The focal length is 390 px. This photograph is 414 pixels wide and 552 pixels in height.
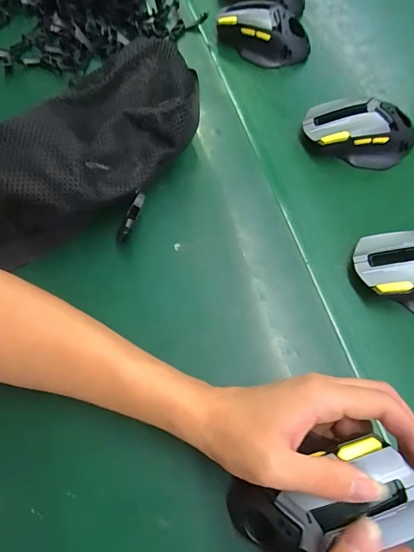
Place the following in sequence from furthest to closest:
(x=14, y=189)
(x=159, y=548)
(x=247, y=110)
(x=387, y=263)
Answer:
(x=247, y=110)
(x=387, y=263)
(x=14, y=189)
(x=159, y=548)

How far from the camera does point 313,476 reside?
21.2 cm

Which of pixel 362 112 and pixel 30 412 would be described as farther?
pixel 362 112

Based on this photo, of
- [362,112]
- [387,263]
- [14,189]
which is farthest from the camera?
[362,112]

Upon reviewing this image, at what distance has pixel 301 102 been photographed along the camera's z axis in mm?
444

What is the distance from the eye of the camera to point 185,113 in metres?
0.366

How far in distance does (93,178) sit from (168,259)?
0.312ft

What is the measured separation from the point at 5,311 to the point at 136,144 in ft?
0.612

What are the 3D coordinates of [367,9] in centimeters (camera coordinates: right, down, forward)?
(20.8, -34.5, 51.7)

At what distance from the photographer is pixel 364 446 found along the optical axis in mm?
232

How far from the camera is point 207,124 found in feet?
1.385

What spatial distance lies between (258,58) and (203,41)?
7.3cm

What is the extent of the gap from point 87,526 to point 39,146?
0.955 ft

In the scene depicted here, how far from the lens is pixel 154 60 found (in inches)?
14.97

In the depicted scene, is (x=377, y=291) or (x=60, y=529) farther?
(x=377, y=291)

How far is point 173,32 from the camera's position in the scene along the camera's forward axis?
0.472 meters

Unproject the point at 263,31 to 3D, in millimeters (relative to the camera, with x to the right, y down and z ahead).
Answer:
(64, -275, 447)

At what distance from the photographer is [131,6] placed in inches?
18.87

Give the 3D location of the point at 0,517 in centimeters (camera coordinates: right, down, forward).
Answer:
(-15.0, 17.5, 27.3)

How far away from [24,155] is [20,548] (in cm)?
29.3

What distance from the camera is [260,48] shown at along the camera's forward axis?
462 millimetres

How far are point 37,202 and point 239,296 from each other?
185 mm
